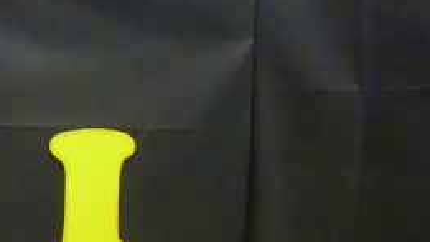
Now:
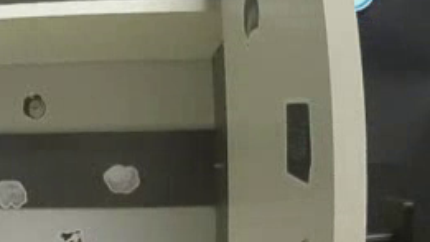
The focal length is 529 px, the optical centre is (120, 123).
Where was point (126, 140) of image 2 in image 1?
out of view
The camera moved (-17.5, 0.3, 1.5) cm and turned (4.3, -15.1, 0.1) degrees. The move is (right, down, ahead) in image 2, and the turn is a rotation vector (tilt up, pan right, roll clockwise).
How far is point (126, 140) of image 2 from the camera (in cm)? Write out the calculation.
In image 1: out of view, so can't triangulate
Depth ≈ 81.2 cm
